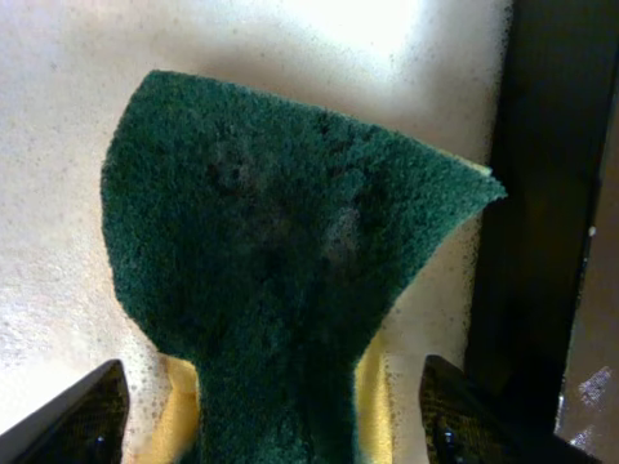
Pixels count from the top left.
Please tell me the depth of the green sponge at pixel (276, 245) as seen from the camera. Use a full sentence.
Looking through the camera, the green sponge at pixel (276, 245) is about 0.078 m away.

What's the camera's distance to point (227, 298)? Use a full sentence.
The camera sees point (227, 298) at a depth of 0.079 m.

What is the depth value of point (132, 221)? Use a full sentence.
From the lens, point (132, 221) is about 0.076 m away.

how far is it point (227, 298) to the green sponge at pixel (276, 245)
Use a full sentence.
As the crow flies, point (227, 298) to the green sponge at pixel (276, 245) is 0.014 m.

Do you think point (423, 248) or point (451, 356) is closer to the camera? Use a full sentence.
From the camera's viewpoint, the closer of point (423, 248) and point (451, 356) is point (423, 248).

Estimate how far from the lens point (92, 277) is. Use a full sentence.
From the lens, point (92, 277) is about 0.098 m away.

